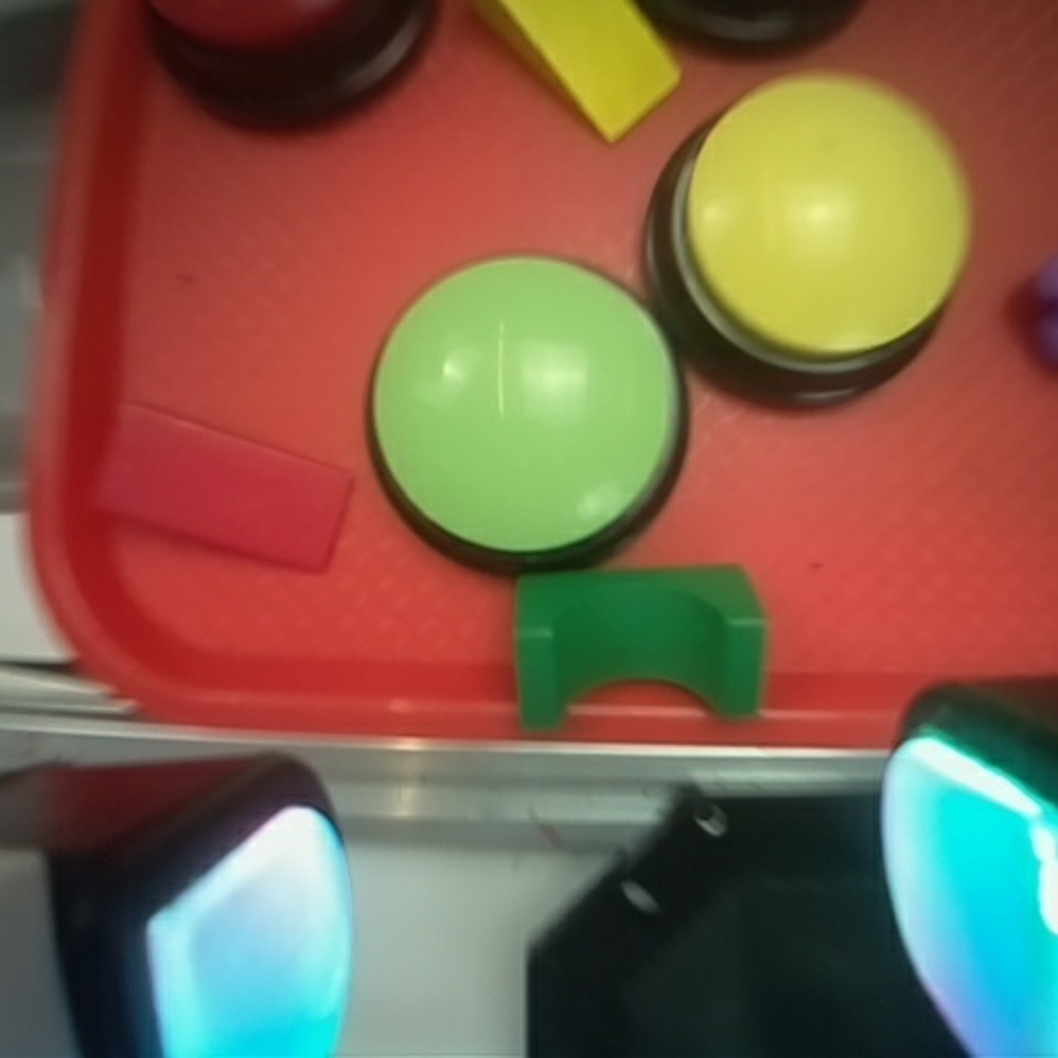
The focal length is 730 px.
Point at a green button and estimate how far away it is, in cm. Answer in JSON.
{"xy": [525, 386], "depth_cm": 17.3}
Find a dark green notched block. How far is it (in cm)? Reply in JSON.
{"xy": [596, 629], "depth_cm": 18.7}
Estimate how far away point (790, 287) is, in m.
0.175
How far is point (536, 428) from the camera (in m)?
0.174
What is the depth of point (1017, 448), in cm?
21.5
